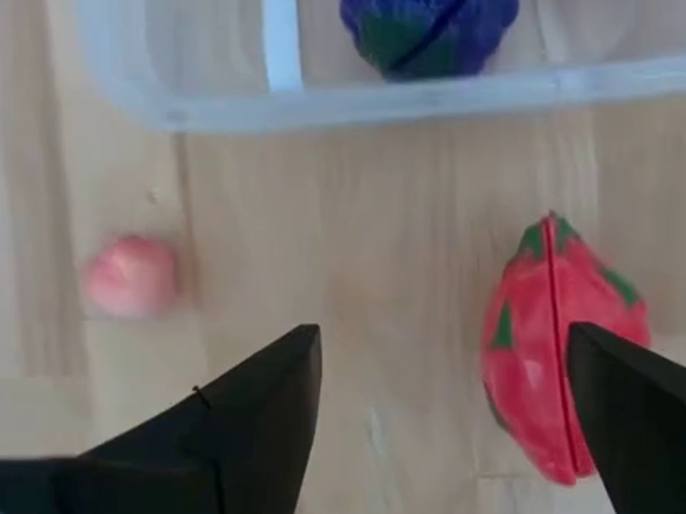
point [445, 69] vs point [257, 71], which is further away Point [257, 71].
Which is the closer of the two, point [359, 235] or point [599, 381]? Point [599, 381].
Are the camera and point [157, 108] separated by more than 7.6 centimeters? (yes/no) Yes.
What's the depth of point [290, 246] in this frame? Around 19 centimeters.
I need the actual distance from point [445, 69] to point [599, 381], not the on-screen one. Around 10 centimeters.
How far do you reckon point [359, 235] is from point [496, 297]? Around 6 centimeters.
